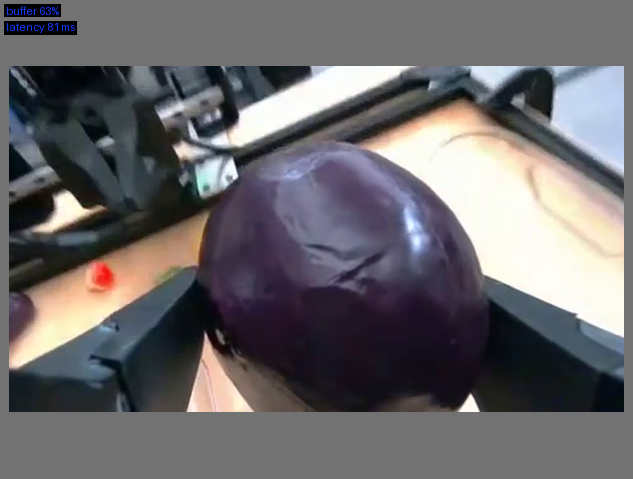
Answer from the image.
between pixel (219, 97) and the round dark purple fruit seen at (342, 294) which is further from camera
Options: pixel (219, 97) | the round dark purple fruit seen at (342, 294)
pixel (219, 97)
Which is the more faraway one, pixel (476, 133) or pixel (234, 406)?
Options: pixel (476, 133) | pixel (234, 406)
pixel (476, 133)
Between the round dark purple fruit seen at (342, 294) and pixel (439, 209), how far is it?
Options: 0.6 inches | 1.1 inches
1.1 inches
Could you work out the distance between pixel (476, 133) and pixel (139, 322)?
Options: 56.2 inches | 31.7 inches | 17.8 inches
17.8 inches
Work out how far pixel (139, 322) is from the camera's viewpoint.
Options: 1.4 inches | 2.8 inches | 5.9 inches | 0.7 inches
2.8 inches
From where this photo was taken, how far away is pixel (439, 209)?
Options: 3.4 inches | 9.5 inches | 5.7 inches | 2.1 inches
3.4 inches
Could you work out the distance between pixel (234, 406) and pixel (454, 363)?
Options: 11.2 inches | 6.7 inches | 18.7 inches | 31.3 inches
11.2 inches
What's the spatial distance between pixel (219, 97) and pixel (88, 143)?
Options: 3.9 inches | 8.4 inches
3.9 inches
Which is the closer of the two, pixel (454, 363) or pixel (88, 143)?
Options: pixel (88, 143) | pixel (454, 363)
pixel (454, 363)
